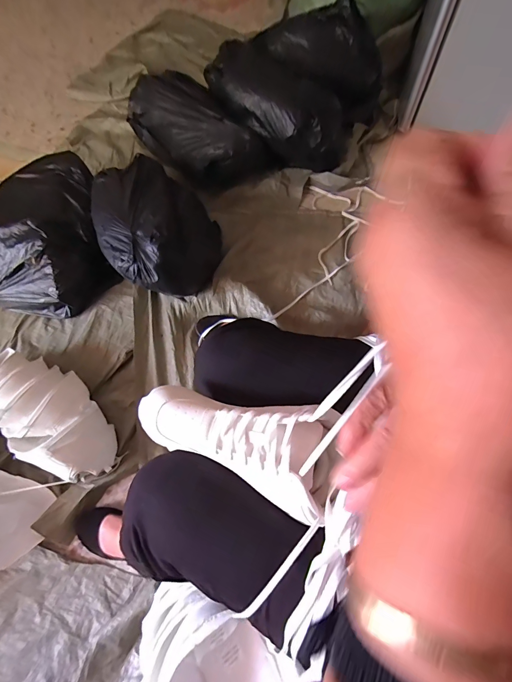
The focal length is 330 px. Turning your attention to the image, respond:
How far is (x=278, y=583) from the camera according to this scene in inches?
11.74

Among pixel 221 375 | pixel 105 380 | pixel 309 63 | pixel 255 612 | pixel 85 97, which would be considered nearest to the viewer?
pixel 255 612

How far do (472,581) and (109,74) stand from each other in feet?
6.768

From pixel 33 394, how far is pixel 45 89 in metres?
1.509

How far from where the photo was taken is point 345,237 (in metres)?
1.097

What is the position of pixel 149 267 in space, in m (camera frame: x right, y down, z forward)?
(-0.245, -0.169, 0.769)

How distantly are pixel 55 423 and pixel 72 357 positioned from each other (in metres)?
0.212

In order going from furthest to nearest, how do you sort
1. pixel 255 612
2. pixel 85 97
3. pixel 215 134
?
pixel 85 97 → pixel 215 134 → pixel 255 612

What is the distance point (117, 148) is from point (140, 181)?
1.877ft

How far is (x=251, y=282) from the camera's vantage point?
978 mm

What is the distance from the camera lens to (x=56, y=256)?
0.887m

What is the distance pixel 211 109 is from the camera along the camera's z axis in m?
1.077

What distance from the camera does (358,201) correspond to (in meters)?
1.190

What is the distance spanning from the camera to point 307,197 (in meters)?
1.186

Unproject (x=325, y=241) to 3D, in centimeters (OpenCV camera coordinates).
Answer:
(22.5, -32.2, 108.4)

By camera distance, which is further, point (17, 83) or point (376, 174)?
point (17, 83)

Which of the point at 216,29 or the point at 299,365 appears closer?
the point at 299,365

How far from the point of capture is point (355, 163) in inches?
47.52

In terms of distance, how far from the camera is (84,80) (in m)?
1.441

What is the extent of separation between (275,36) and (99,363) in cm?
120.6

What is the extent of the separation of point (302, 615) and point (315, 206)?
111.2 centimetres

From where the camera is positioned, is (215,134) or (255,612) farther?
(215,134)

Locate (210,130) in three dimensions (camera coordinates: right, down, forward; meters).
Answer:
(-0.142, -0.663, 1.050)
